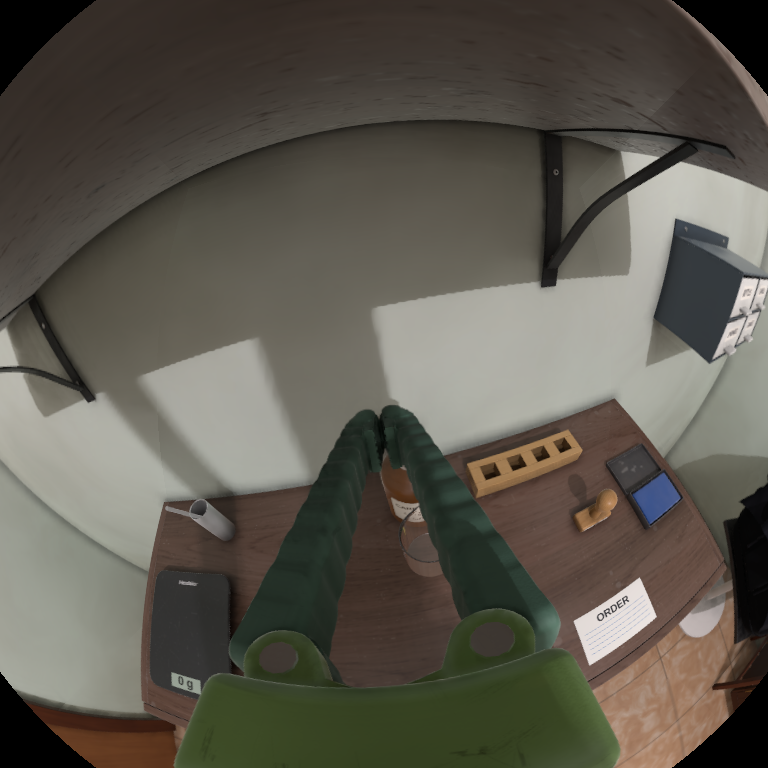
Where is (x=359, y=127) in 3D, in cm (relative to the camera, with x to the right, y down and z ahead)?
(-2.1, -21.8, 17.7)

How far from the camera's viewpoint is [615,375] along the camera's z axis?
44.7cm

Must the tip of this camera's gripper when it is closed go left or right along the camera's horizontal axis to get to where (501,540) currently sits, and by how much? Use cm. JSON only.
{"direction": "right", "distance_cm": 3.6}

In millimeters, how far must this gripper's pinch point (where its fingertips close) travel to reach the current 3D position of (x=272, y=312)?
165

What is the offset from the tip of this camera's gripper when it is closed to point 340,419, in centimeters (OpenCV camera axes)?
(-5.7, 0.8, 15.4)

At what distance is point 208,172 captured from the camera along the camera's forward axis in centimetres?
17.3

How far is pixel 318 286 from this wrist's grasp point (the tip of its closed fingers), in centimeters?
15.3

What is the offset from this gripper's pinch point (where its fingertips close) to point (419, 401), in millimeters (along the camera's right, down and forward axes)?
(49, -16, 158)

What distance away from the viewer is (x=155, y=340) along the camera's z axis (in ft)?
0.850

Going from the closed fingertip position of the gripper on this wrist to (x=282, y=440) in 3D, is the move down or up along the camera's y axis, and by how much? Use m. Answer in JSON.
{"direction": "down", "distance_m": 0.041}

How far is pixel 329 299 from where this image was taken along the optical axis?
0.911 ft

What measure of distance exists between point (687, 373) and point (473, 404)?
0.822 m

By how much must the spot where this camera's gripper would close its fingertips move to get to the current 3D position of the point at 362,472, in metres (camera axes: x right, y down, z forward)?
(-0.012, 0.014, -0.060)

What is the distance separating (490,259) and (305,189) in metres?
0.198

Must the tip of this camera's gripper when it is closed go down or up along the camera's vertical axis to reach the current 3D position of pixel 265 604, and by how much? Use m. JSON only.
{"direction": "down", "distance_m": 0.022}

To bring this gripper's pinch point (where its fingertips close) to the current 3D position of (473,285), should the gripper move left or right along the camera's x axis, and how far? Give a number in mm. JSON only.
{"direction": "right", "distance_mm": 99}

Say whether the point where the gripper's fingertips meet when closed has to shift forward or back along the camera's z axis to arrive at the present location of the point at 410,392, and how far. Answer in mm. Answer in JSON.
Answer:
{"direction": "forward", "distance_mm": 145}

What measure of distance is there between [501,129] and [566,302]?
234mm

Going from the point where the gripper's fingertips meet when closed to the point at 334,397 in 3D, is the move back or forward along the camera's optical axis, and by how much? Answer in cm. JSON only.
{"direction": "forward", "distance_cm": 12.8}

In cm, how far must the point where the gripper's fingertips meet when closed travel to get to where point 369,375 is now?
12.7
